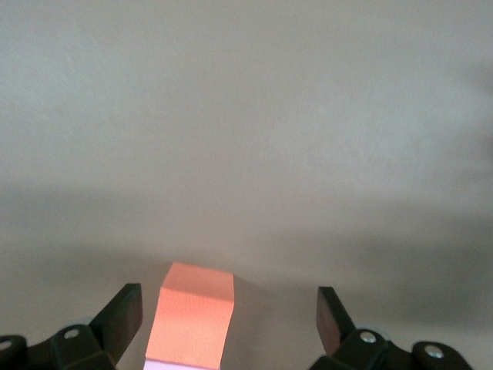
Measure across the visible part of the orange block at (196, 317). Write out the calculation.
Real size ~ 5.8 cm
Opposite edges: (156, 308), (228, 325)
Apparent size = sqrt((228 - 156)**2 + (325 - 308)**2) = 74 px
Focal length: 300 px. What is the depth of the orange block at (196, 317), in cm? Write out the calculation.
Distance = focal length * real size / apparent size = 300 * 5.8 / 74 = 23.5 cm
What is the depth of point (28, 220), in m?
0.275
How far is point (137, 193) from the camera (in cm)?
28.1
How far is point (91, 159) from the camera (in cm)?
27.5
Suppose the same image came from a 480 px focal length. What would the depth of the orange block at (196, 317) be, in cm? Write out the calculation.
Distance = focal length * real size / apparent size = 480 * 5.8 / 74 = 37.6 cm
